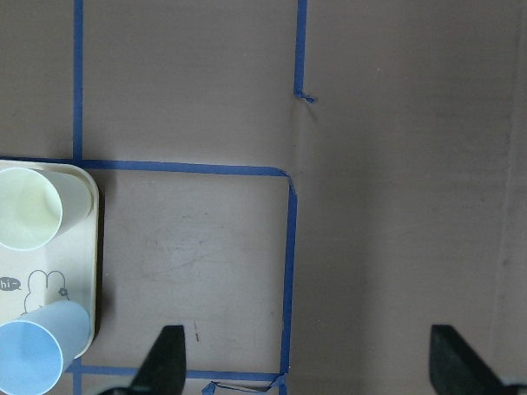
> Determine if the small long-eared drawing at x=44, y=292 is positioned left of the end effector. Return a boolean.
true
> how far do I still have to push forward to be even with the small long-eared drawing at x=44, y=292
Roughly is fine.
29 cm
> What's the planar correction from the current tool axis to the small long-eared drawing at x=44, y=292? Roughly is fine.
left: 28 cm, down: 10 cm
